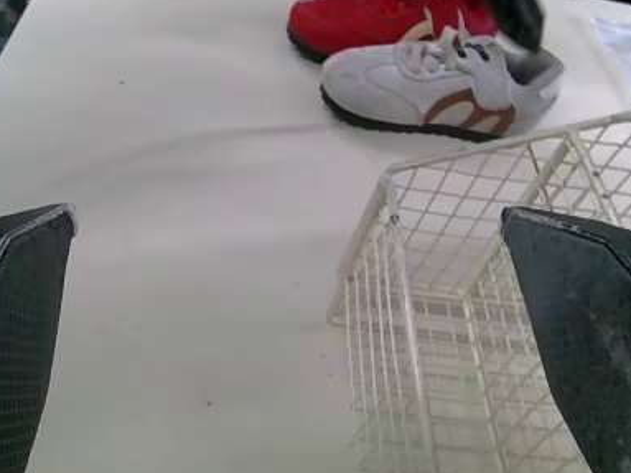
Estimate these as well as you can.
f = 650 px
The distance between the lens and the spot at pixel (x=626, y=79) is 21.4 in.
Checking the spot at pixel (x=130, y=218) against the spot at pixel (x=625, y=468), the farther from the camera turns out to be the spot at pixel (x=130, y=218).
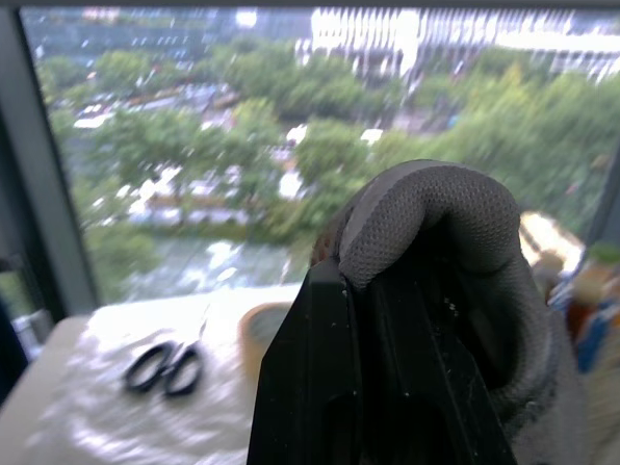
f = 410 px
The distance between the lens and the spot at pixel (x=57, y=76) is 23.0 in.
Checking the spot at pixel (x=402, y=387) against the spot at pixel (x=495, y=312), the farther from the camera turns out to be the spot at pixel (x=495, y=312).
